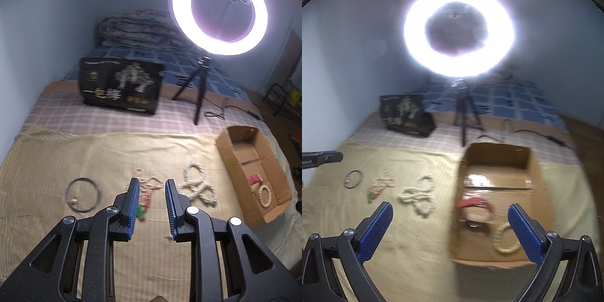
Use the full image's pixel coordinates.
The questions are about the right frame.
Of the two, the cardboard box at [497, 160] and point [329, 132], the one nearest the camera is the cardboard box at [497, 160].
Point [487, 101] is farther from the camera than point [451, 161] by 37.3cm.
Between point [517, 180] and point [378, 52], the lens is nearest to point [517, 180].
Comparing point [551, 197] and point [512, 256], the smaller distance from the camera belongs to point [512, 256].
